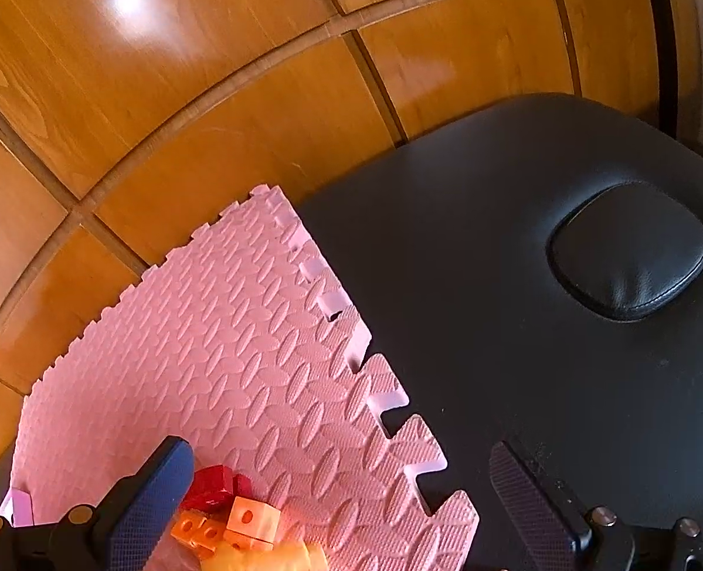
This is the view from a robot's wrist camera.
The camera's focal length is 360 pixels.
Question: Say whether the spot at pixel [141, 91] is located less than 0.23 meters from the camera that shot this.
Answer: No.

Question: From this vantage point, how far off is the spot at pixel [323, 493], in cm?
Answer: 16.6 centimeters.

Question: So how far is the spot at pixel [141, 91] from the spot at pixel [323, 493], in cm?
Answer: 42.5 centimeters.

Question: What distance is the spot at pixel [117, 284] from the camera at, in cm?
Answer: 43.1 centimeters.

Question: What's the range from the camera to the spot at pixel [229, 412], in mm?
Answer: 228 millimeters.

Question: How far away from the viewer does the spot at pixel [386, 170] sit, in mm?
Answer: 385 millimeters.

